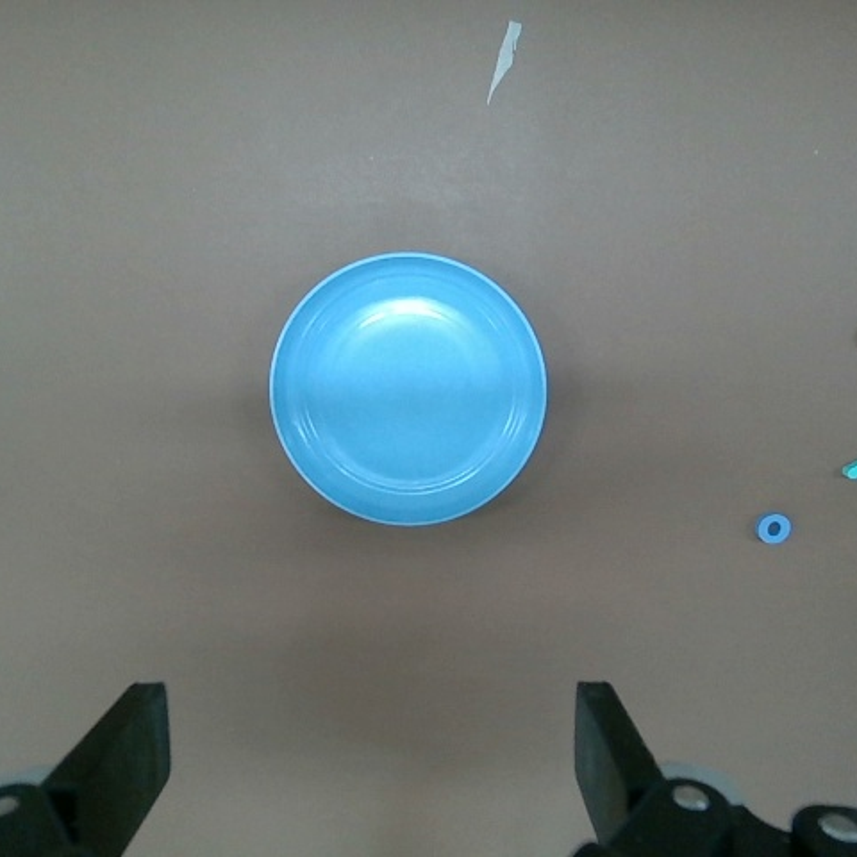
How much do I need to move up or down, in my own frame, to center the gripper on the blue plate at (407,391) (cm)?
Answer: 6.4 cm up.
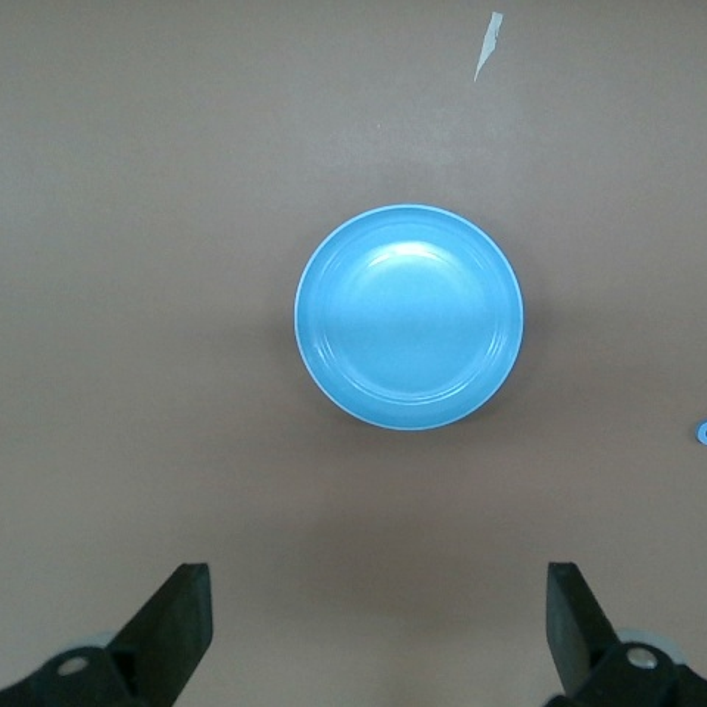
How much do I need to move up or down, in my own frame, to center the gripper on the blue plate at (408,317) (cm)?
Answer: 6.9 cm up.
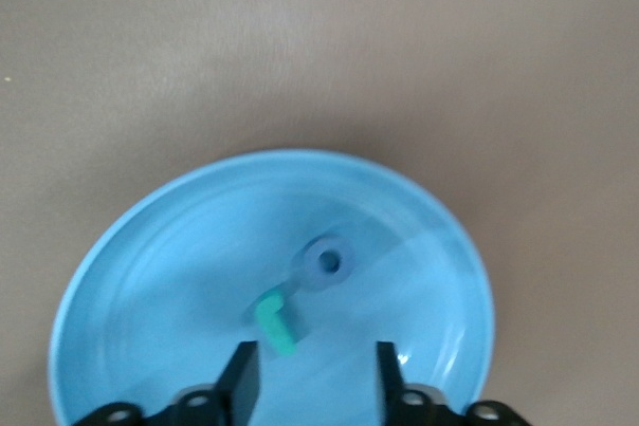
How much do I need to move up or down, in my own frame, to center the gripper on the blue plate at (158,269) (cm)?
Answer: 3.3 cm up.
